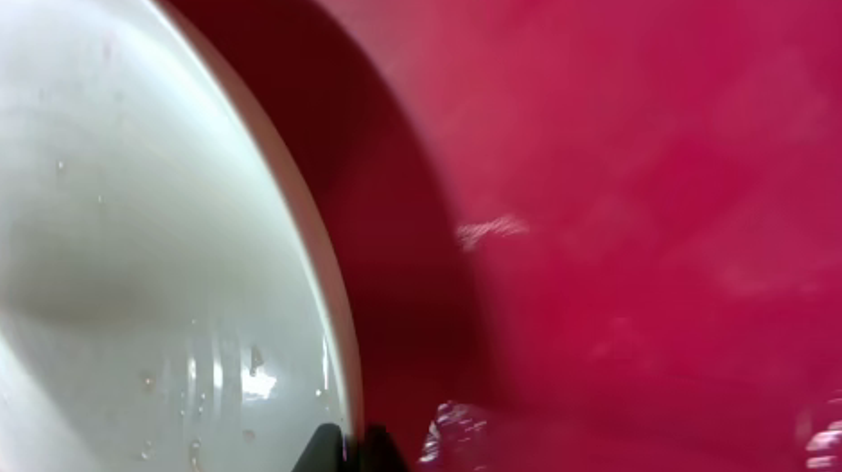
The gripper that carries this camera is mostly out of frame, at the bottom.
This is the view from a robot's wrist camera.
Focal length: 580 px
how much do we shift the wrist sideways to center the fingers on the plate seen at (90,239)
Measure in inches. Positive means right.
-2

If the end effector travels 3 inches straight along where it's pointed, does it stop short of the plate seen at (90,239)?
No.

